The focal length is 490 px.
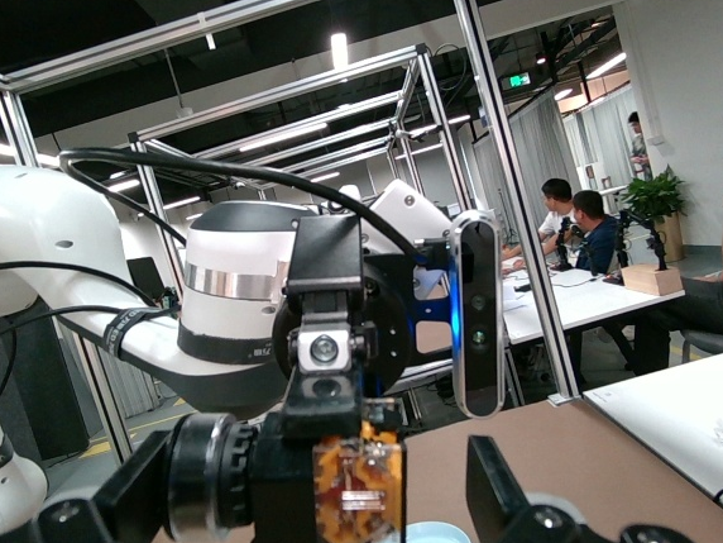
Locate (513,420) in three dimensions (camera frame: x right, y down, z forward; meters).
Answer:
(0.381, 0.373, 1.225)

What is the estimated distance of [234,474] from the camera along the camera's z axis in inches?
5.26

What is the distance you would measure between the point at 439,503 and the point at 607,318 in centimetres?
128.7

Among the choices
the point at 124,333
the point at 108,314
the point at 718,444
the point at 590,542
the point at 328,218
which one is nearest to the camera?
the point at 590,542

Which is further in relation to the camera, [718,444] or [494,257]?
[718,444]

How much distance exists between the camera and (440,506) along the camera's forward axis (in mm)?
955

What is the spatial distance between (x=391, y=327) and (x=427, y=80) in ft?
6.106

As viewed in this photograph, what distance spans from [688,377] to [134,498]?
138.2cm

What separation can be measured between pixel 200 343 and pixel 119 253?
0.199 metres

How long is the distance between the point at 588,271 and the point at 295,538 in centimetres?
290.9

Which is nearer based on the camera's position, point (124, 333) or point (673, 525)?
point (124, 333)

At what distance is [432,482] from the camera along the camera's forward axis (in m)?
1.048

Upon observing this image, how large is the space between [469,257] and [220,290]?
0.156 metres

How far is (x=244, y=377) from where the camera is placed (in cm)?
30.8

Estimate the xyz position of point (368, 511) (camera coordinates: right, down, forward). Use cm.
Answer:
(0.2, 6.4, 13.1)

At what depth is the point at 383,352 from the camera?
21.9 cm

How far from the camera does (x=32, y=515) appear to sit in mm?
657

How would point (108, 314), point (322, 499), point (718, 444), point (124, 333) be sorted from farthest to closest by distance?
point (718, 444) → point (108, 314) → point (124, 333) → point (322, 499)

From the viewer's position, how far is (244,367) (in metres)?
0.306

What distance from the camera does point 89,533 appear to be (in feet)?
0.329

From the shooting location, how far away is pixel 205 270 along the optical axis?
0.295 meters

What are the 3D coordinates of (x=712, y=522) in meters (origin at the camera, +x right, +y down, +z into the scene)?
(0.526, 0.375, 0.734)

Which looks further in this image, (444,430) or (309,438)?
(444,430)
